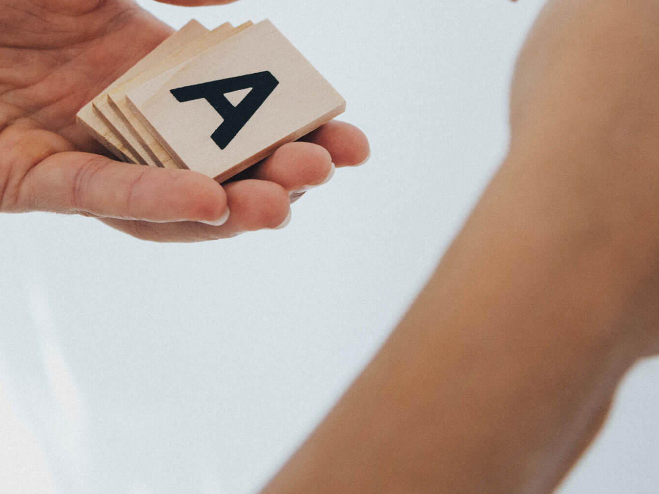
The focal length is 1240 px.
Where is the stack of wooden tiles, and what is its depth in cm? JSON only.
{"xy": [211, 101], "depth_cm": 28.9}
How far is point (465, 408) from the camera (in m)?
0.19
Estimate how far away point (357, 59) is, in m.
0.40
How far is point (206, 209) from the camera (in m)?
0.26
